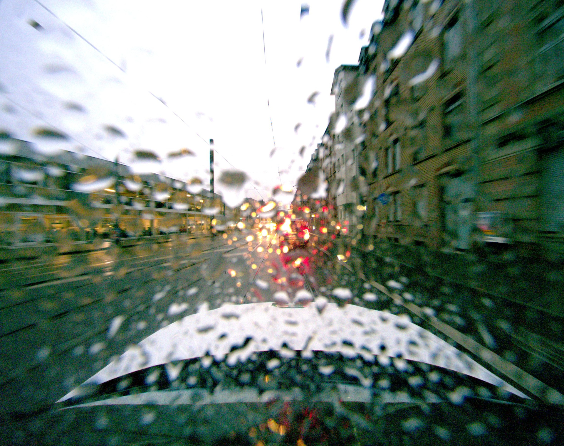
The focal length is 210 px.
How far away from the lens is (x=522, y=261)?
20.8 feet

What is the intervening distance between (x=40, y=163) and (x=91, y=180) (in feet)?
9.52

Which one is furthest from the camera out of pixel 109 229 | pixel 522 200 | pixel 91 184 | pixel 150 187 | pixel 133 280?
pixel 150 187

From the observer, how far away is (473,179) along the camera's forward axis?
786cm

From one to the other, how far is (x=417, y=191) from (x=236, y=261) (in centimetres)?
1032

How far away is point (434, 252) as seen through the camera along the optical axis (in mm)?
9028

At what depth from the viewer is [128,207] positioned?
20618 millimetres

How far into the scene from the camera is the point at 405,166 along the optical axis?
12.2 metres

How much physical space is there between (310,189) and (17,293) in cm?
5092

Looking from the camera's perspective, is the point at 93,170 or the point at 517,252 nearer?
the point at 517,252

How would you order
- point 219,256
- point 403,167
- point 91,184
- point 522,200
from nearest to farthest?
point 522,200
point 219,256
point 403,167
point 91,184

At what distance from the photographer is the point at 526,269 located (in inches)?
232

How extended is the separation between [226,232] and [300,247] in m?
21.8

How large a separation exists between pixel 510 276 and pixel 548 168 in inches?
137

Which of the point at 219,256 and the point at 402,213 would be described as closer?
the point at 219,256

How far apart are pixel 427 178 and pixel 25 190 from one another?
24987 mm

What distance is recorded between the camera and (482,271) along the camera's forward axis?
586 cm

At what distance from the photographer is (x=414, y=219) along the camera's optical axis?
11.7 meters

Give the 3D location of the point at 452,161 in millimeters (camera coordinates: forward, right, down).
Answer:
(9019, 7130, -2532)

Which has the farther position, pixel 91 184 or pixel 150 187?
pixel 150 187

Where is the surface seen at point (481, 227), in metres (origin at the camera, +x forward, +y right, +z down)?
(7.40, 6.86, 0.19)

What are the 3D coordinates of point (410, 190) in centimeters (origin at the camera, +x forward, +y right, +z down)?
(1205, 709, -175)

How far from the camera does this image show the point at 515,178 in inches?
260
